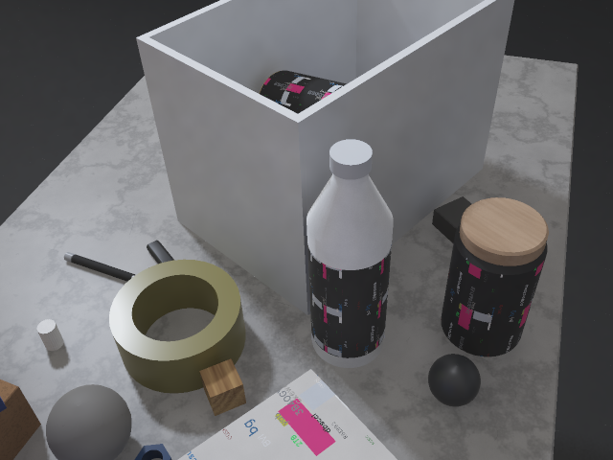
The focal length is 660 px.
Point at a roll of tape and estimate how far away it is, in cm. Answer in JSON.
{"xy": [168, 297], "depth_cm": 62.3}
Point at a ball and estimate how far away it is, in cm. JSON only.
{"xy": [88, 425], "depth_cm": 48.5}
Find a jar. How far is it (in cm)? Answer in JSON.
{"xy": [493, 275], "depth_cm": 51.0}
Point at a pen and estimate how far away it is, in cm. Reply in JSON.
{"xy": [98, 266], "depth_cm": 67.3}
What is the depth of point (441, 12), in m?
0.696
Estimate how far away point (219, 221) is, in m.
0.657
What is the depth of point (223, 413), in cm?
55.5
